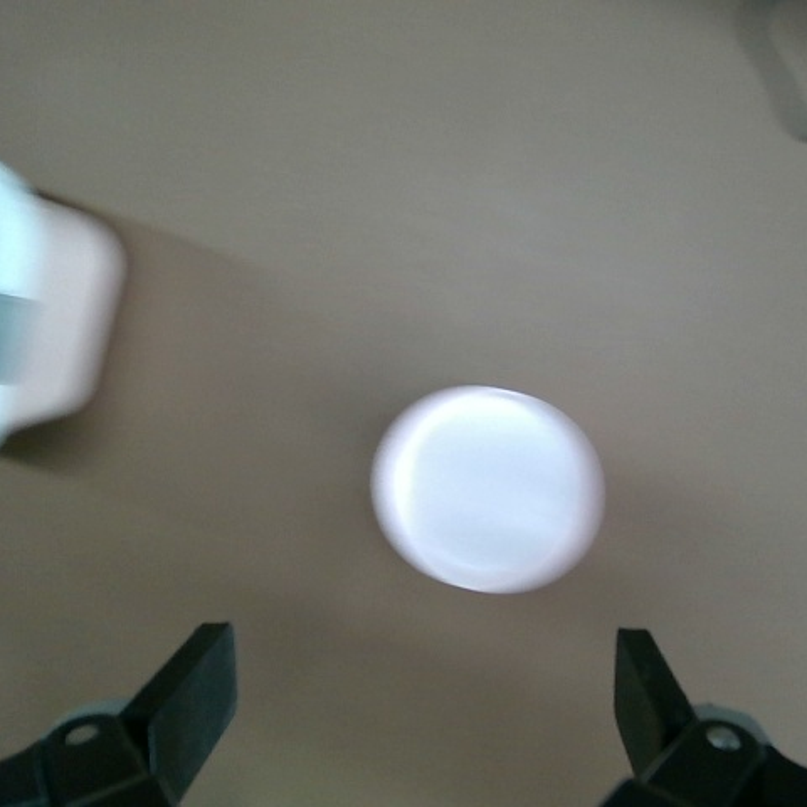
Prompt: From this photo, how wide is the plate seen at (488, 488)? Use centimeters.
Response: 21.3 centimeters

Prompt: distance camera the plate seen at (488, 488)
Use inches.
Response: 23.4 inches

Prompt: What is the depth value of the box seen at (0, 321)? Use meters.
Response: 0.458 meters

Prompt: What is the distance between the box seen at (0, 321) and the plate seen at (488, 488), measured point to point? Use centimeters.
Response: 39.8 centimeters

